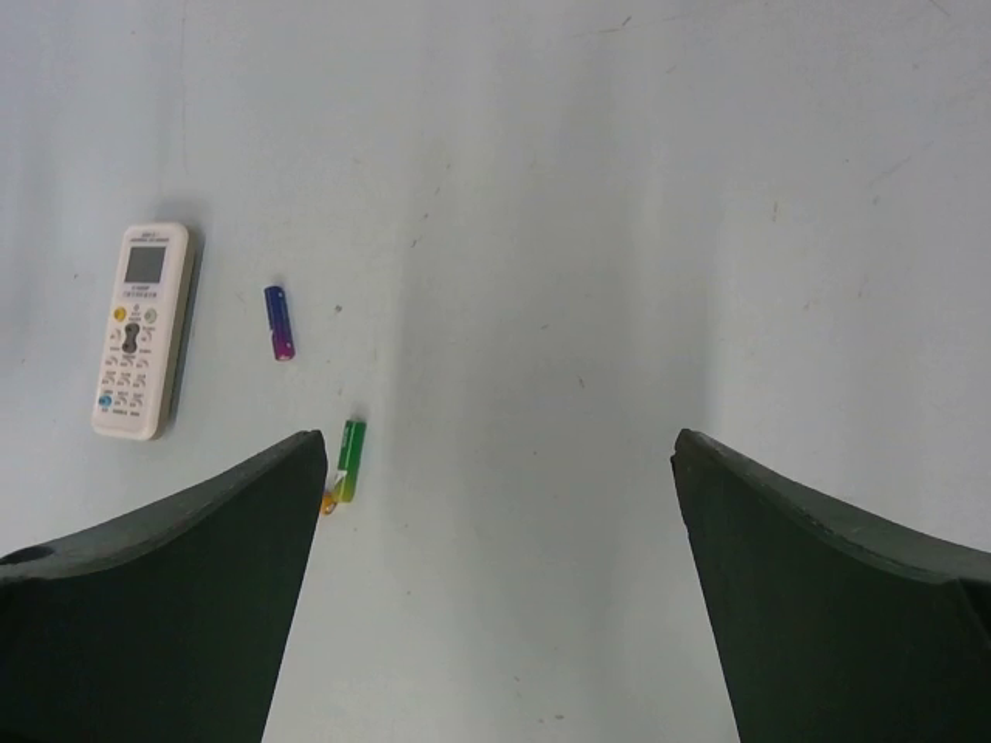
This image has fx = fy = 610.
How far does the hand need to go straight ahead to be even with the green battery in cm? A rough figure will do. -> 8 cm
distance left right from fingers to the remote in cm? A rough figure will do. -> Left: 21 cm
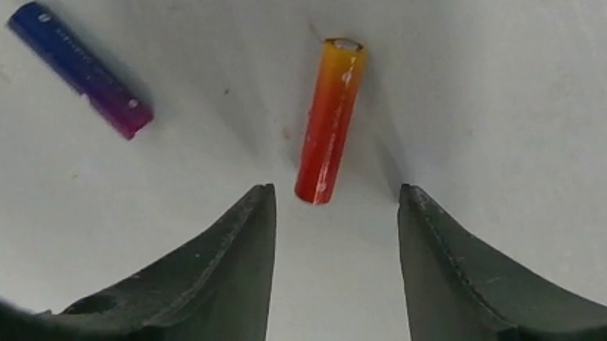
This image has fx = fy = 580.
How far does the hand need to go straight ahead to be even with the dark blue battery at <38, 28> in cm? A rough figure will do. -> 3 cm
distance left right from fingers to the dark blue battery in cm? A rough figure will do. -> Left: 8 cm
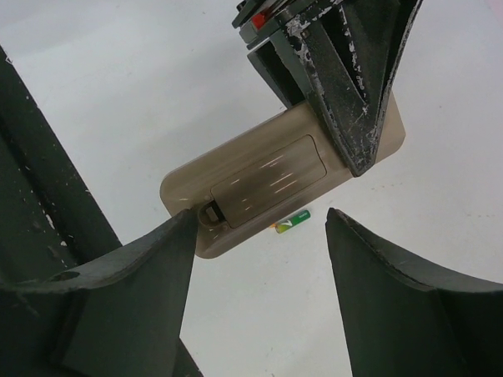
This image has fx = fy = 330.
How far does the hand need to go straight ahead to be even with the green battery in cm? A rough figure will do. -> 11 cm
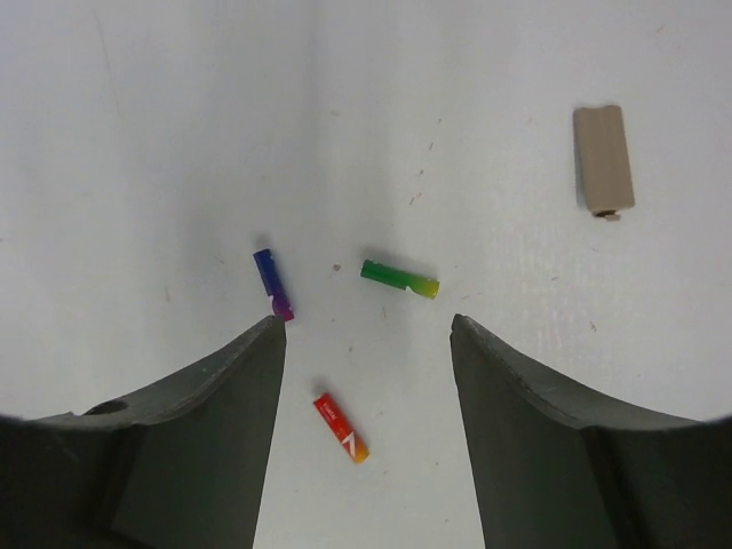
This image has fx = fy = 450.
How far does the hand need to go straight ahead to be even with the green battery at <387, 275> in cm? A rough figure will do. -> 7 cm
